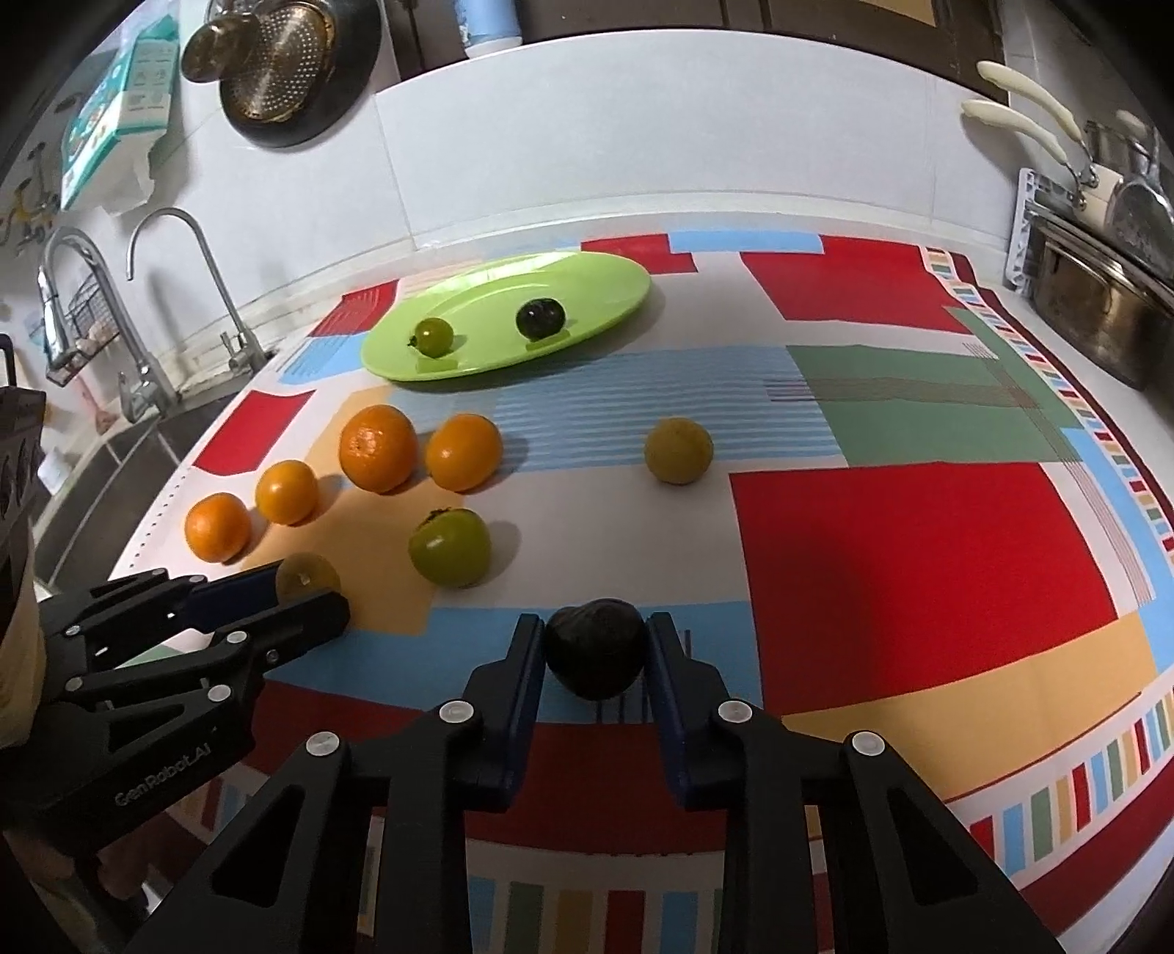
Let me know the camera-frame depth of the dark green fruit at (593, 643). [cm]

Roughly 10.4 cm from the viewpoint.

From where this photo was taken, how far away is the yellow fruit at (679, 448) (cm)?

Somewhere near 16.5 cm.

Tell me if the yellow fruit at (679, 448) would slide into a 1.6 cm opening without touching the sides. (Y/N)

N

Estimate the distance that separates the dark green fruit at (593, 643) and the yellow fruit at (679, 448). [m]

Best guess: 0.087 m.

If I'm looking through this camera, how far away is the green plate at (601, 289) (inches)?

12.2 in or so.

